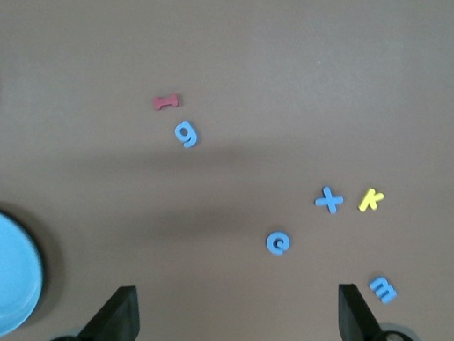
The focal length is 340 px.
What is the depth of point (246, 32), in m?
0.439
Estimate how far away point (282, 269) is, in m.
0.494
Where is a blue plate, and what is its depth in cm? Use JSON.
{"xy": [10, 265], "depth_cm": 49.1}
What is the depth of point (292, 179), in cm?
47.1
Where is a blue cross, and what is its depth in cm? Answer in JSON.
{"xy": [326, 200], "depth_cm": 46.8}
